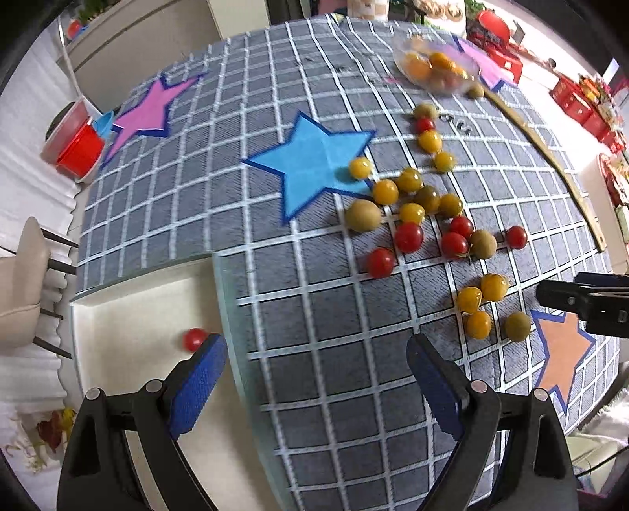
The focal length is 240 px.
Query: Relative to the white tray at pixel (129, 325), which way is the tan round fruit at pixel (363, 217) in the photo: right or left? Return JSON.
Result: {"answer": "right"}
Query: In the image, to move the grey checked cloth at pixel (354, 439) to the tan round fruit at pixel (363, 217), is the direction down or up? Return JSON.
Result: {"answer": "up"}
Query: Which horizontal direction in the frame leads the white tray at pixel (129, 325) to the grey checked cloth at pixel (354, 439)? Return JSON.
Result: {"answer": "right"}
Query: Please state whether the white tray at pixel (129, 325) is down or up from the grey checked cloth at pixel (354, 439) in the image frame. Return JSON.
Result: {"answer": "up"}
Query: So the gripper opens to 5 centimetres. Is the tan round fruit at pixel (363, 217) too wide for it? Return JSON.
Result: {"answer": false}
